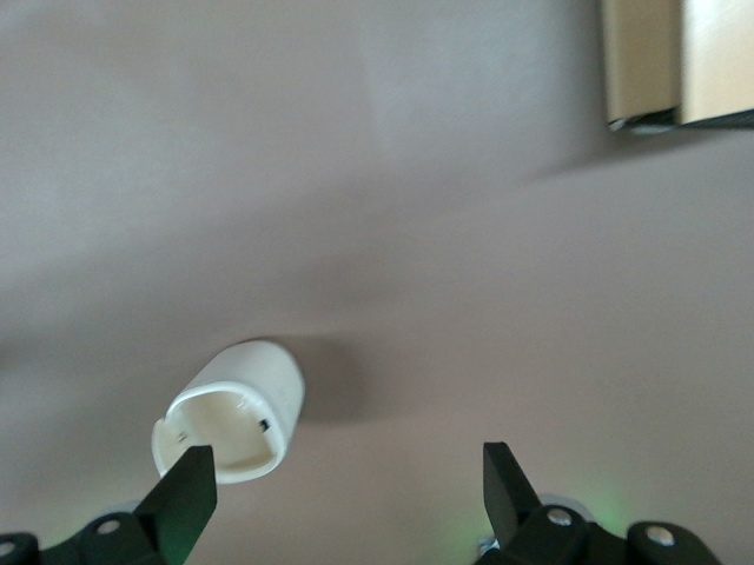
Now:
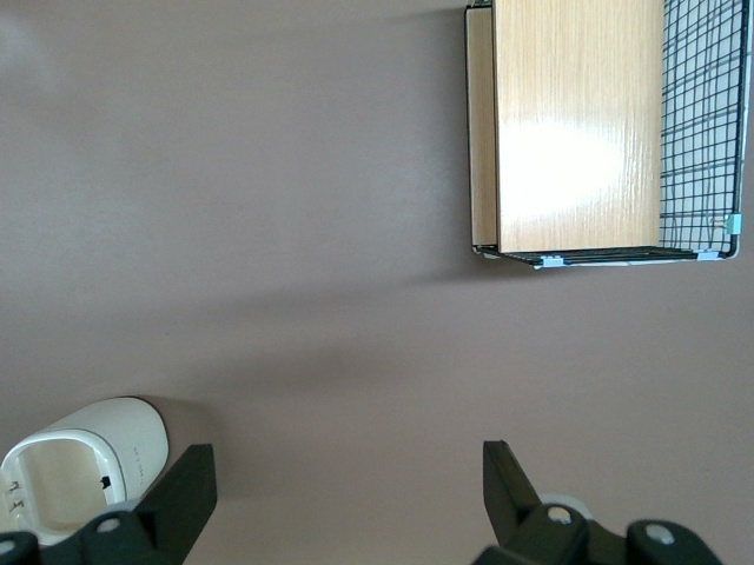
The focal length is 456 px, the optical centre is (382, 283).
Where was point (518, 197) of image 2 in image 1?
[711, 41]
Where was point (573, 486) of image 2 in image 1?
[730, 372]
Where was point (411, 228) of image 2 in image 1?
[533, 112]
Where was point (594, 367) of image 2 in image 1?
out of view
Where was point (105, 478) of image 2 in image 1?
[263, 421]
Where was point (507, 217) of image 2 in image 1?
[694, 72]
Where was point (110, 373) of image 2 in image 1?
[230, 320]
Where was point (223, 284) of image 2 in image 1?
[328, 211]
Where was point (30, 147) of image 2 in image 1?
[96, 94]
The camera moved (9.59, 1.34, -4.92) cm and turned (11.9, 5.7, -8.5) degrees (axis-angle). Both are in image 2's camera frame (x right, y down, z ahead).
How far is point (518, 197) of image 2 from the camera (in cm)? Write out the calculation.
In image 1: (711, 41)
Lens distortion: small
Without the rotation = (711, 41) rotated by (-11.9, -5.7, 8.5) degrees = (648, 202)
Disparity in x = 648 - 518 = 130 px
Pixels from centre = 648 - 382 = 266 px
Depth = (focal length · move right - pixels from centre · move ahead) / disparity = (456 · 9.59 - 266 · (-4.92)) / 130 = (4373.04 - (-1308.72)) / 130 = 5681.76 / 130 = 43.7 cm
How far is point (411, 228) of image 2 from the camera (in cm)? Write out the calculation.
In image 1: (533, 112)
Lens distortion: small
Without the rotation = (533, 112) rotated by (-11.9, -5.7, 8.5) degrees = (493, 235)
Disparity in x = 493 - 411 = 82 px
Pixels from centre = 493 - 382 = 111 px
Depth = (focal length · move right - pixels from centre · move ahead) / disparity = (456 · 9.59 - 111 · (-4.92)) / 82 = (4373.04 - (-546.12)) / 82 = 4919.16 / 82 = 60.0 cm
